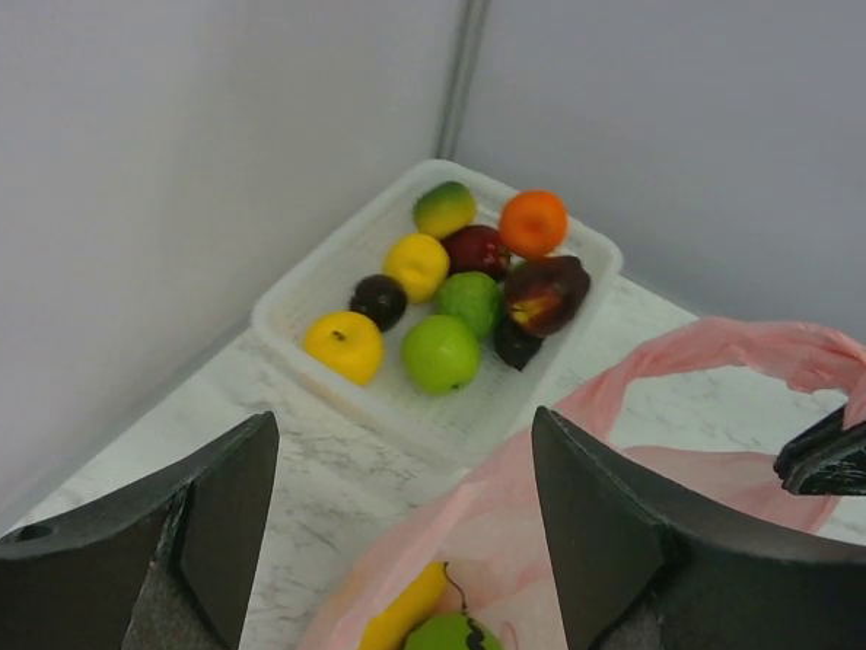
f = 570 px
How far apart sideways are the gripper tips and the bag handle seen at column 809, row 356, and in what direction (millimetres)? right 131 mm
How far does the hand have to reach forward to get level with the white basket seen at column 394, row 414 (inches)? 7.1 in
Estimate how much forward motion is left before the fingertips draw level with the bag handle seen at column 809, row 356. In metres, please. 0.034 m
